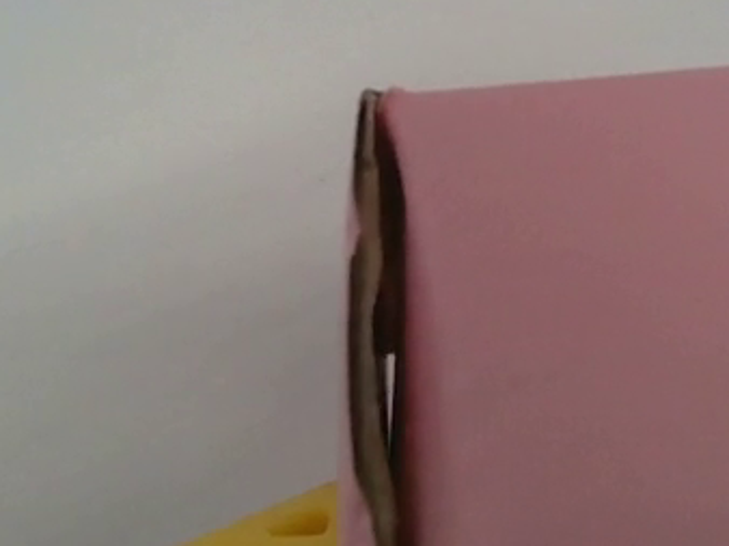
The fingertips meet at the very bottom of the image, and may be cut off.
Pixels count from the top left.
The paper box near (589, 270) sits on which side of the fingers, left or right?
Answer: right
